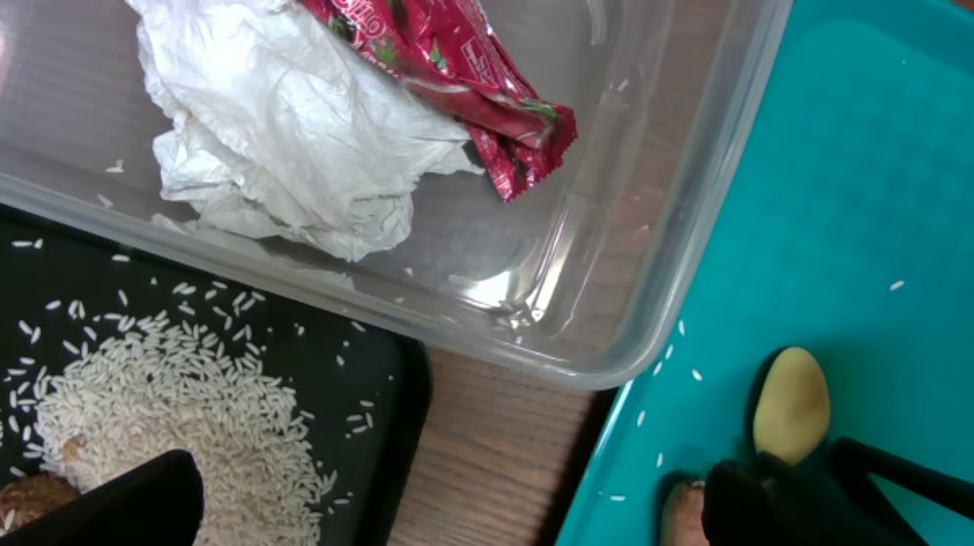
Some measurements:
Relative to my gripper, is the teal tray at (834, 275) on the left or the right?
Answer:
right
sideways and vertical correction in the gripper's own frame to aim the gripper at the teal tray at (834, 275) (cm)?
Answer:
right: 17.5 centimetres, down: 2.6 centimetres
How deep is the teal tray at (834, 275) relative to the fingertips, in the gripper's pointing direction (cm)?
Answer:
15.0 centimetres
